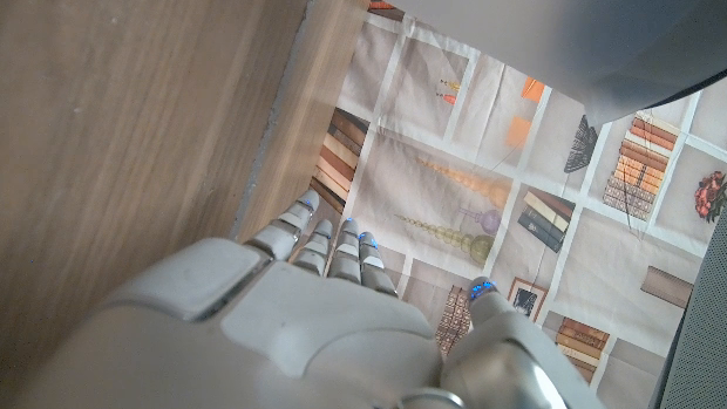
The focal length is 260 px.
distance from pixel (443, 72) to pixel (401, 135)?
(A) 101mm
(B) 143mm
B
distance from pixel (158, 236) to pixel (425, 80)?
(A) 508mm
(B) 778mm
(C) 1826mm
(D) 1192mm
A
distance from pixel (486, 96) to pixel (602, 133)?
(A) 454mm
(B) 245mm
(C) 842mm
B
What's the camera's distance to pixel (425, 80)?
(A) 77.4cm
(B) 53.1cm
B
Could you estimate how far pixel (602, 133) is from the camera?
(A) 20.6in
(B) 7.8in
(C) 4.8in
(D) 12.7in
A
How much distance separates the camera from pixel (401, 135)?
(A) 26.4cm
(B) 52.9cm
B
